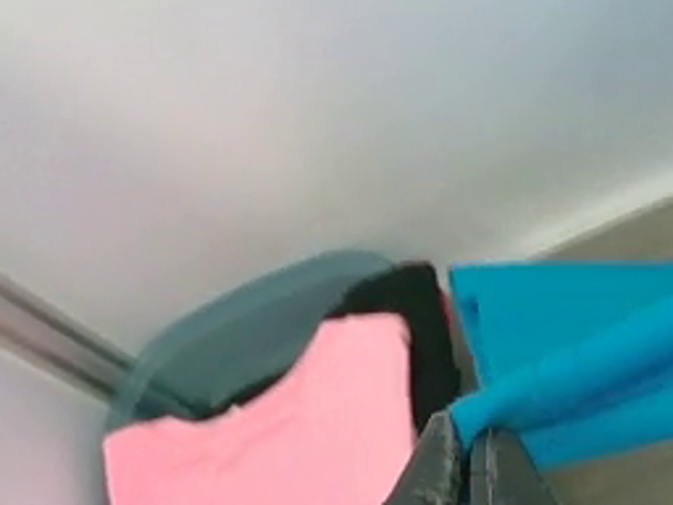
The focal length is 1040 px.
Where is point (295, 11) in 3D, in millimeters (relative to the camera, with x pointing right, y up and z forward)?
(-20, 126, 564)

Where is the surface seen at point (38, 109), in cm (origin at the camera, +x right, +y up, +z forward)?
(-15.8, 7.6, 59.2)

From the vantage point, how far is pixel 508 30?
592 millimetres

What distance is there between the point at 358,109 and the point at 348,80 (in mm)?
25

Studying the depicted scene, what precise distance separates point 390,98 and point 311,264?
0.15 metres

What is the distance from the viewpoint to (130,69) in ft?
1.90

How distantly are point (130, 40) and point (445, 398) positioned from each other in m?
0.26

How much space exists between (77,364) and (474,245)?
0.29 m

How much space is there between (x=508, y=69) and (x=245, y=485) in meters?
0.30

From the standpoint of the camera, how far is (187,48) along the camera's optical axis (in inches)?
22.61

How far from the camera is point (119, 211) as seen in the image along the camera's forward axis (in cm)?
66.4

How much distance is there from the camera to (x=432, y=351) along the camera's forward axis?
1.992 ft

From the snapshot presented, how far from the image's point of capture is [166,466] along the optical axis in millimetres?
700

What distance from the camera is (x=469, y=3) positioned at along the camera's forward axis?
57.3cm

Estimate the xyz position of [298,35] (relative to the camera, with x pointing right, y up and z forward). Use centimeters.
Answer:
(-1.9, 11.6, 57.5)

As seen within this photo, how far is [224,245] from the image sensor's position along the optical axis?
70.6 cm

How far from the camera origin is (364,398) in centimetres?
61.7
